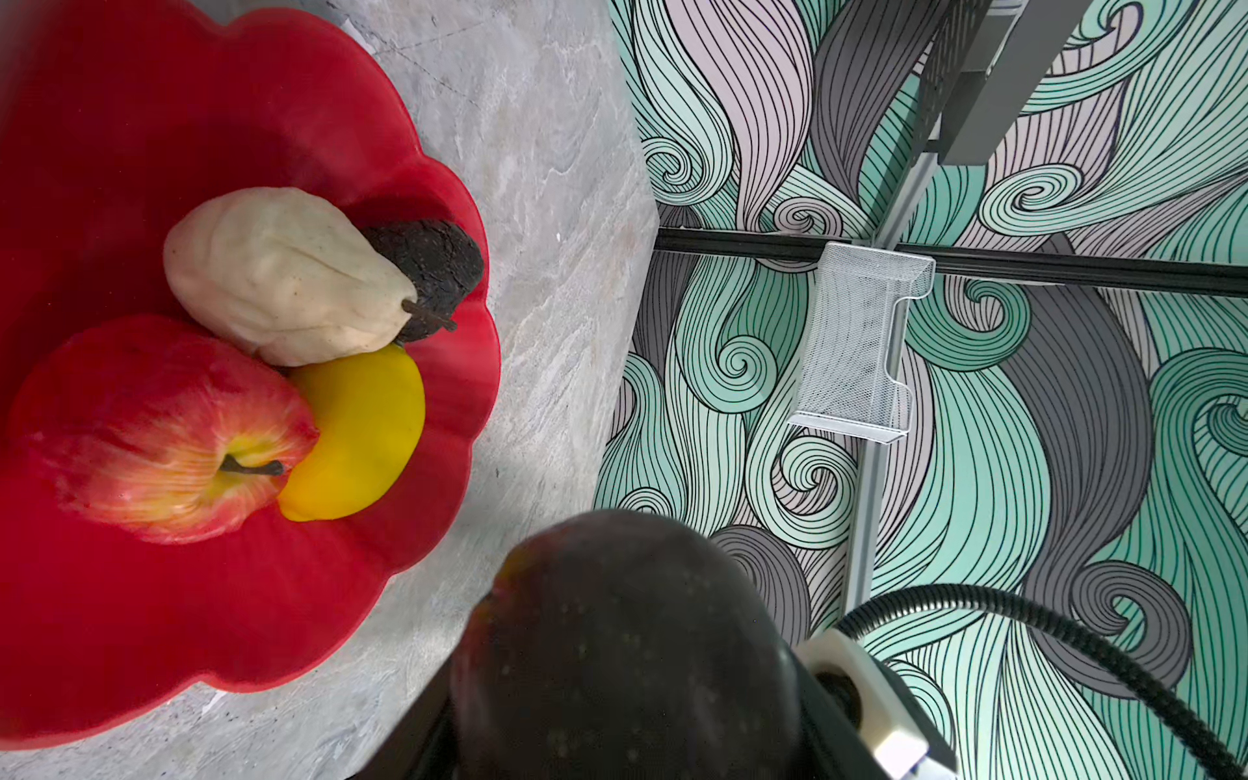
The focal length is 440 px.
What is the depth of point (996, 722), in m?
0.563
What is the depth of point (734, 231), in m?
0.809
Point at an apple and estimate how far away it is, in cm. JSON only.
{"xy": [162, 431], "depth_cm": 12.8}
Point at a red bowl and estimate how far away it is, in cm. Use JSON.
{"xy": [162, 109], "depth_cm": 14.6}
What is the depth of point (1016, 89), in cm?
35.2
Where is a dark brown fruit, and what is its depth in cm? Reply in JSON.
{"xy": [621, 667], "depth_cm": 5.8}
